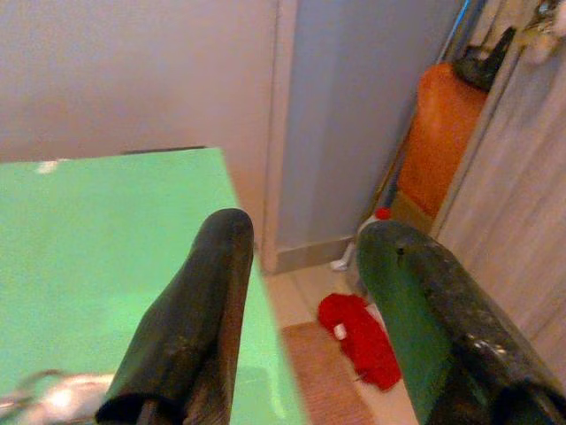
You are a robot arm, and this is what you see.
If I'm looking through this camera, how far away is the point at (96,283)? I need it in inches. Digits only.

12.3

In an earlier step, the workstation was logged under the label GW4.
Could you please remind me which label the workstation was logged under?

It was logged under GW4.

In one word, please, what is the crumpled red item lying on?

Floor

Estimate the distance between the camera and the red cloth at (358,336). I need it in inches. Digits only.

33.4

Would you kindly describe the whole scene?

Two dark gripper fingers reach into an indoor room, with a green tabletop on the left against a pale wall. To the right, a crumpled red item lies on the floor near a brownish mat. A large orange object stands farther back, beside a pale curtain-like surface at the right edge.

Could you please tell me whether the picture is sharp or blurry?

The picture is rather blurry and grainy overall.

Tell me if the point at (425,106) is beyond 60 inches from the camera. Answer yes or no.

No.

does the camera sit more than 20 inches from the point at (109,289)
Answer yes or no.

No.

